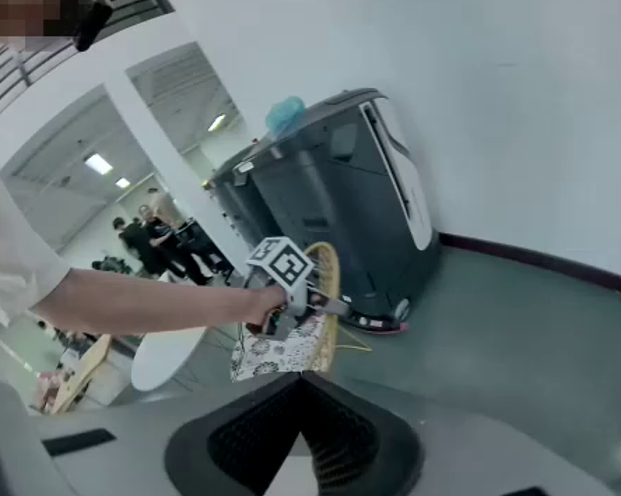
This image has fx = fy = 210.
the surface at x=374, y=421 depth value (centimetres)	5.7
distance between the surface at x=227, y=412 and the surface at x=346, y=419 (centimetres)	4.6
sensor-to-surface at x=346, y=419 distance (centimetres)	6.7
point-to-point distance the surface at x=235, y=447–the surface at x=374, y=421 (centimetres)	5.1
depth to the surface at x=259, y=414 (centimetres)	6.8
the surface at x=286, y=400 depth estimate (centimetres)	8.5
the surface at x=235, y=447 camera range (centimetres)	5.4
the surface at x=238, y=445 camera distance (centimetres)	5.5
